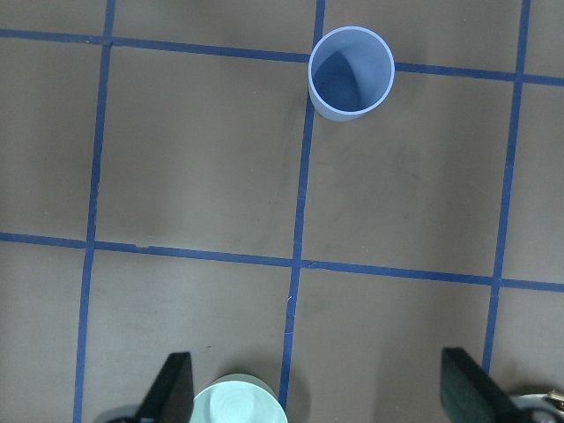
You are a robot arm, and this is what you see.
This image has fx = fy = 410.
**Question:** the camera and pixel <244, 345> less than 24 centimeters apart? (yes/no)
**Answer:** no

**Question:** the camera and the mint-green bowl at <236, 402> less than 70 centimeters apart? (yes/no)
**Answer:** yes

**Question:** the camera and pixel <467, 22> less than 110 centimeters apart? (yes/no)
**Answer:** yes

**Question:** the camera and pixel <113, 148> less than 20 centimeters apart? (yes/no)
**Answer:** no

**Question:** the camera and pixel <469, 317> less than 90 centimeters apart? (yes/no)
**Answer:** yes

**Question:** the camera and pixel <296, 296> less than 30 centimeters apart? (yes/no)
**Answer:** no

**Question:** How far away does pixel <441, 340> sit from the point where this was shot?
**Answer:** ~48.2 centimeters

